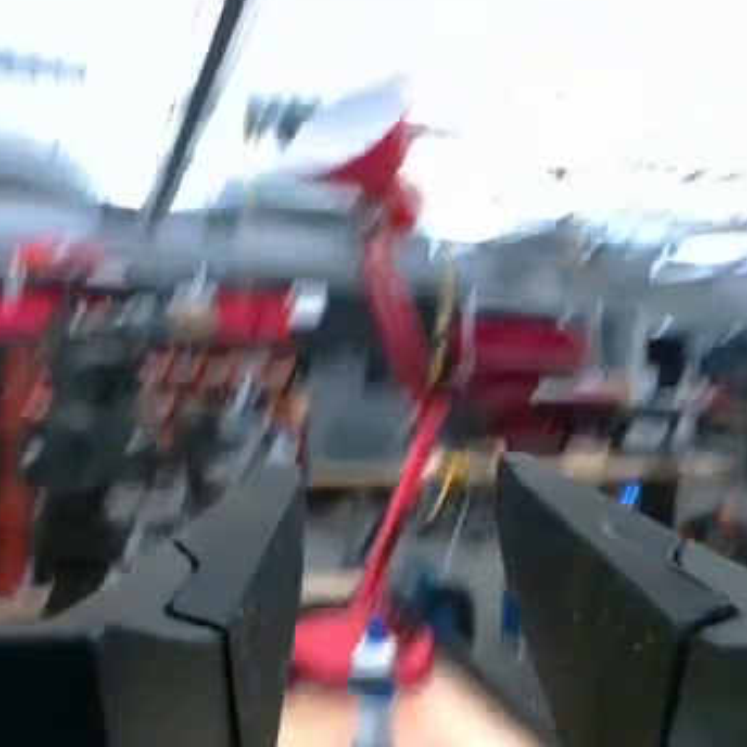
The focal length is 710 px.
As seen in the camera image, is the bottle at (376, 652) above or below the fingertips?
below
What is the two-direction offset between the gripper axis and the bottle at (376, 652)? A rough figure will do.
right by 2 cm / down by 32 cm
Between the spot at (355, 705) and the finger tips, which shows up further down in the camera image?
the spot at (355, 705)
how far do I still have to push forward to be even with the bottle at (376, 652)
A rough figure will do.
31 cm
